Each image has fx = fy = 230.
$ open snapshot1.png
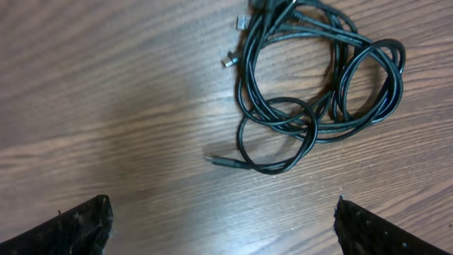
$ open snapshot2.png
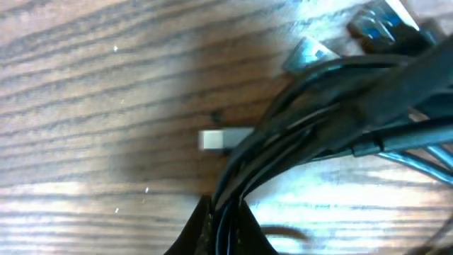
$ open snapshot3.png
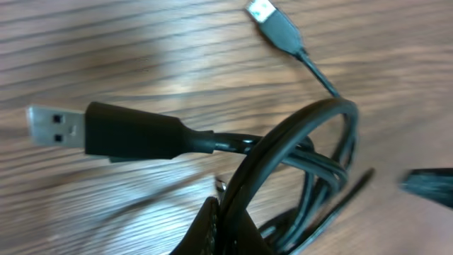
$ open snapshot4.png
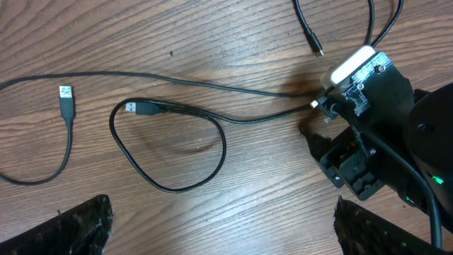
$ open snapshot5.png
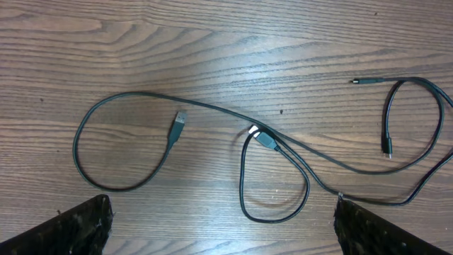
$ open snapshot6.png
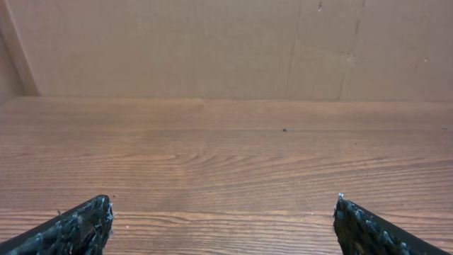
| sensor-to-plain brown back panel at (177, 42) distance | 56 centimeters |
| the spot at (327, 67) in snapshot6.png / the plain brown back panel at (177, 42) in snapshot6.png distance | 38 centimeters |
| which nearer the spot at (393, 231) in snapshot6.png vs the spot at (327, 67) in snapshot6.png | the spot at (393, 231) in snapshot6.png |
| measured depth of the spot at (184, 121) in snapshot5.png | 29 centimeters |
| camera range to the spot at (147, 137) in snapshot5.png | 30 centimeters |
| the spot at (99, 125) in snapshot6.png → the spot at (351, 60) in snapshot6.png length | 62 centimeters |
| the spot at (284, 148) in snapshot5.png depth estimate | 32 centimeters |
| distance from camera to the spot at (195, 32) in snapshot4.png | 27 centimeters |
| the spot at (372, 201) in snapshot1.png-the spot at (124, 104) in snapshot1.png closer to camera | the spot at (124, 104) in snapshot1.png |
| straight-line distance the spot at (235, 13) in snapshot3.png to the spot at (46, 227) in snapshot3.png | 18 centimeters |
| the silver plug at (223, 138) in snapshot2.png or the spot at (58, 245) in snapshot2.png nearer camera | the silver plug at (223, 138) in snapshot2.png |
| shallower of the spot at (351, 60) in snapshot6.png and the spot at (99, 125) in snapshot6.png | the spot at (99, 125) in snapshot6.png |
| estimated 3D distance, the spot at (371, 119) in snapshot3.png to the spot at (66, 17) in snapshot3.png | 24 centimeters |
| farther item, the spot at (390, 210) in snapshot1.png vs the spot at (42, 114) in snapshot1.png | the spot at (390, 210) in snapshot1.png |
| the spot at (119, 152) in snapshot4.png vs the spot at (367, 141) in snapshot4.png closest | the spot at (367, 141) in snapshot4.png |
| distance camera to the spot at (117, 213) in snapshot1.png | 22 centimeters |
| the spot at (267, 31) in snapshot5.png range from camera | 29 centimeters |
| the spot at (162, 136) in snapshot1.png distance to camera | 22 centimeters |
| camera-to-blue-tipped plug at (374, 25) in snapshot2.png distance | 7 centimeters |
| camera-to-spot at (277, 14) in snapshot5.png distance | 28 centimeters |
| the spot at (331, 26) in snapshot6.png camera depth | 54 centimeters |
